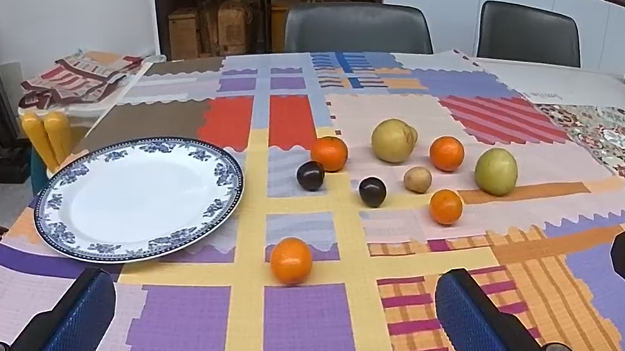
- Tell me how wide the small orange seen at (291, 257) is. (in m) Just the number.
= 0.031
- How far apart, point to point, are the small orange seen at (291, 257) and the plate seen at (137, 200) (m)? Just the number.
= 0.183
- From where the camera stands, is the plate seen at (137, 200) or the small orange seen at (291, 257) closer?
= small orange
